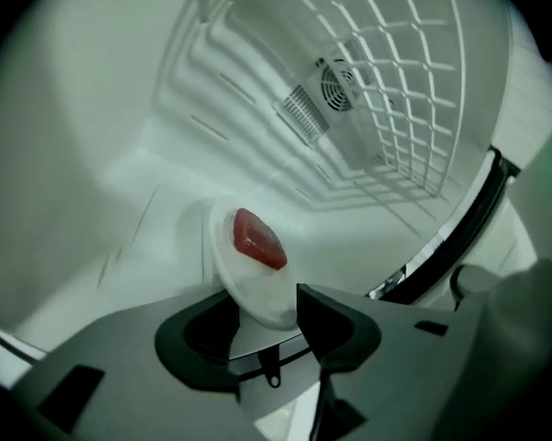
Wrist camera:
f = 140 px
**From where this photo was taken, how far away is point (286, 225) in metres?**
Point (286, 225) sits about 0.305 m away.

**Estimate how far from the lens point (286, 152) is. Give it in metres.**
The depth is 0.210 m.

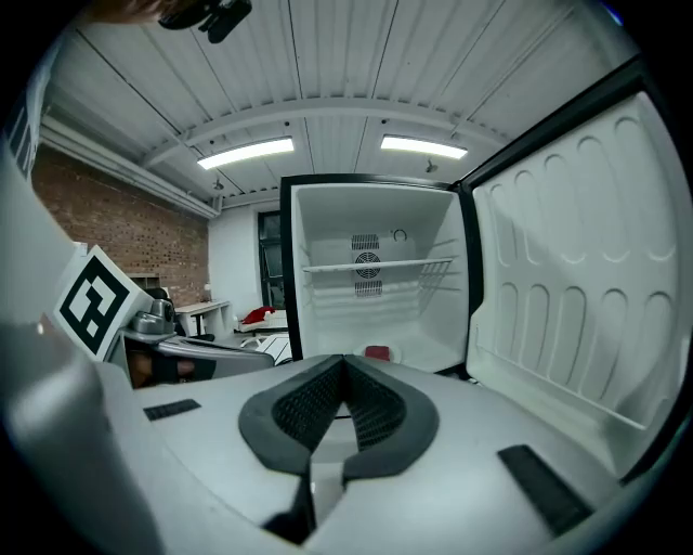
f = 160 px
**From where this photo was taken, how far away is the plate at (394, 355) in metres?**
The plate at (394, 355) sits about 0.410 m away.

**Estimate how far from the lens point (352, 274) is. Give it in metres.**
The depth is 0.509 m.

